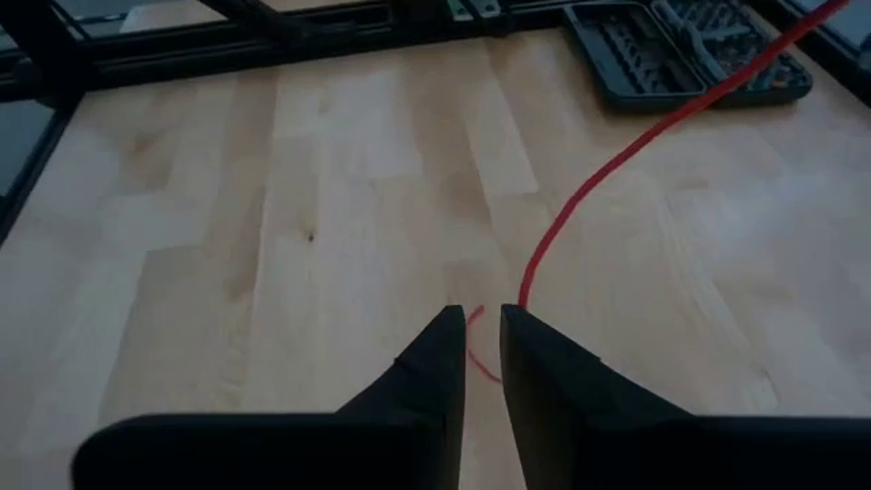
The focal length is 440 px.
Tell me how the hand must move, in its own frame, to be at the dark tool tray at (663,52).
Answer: right by 20.0 cm; up by 8.2 cm; forward by 35.8 cm
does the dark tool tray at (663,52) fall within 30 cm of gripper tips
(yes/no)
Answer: no
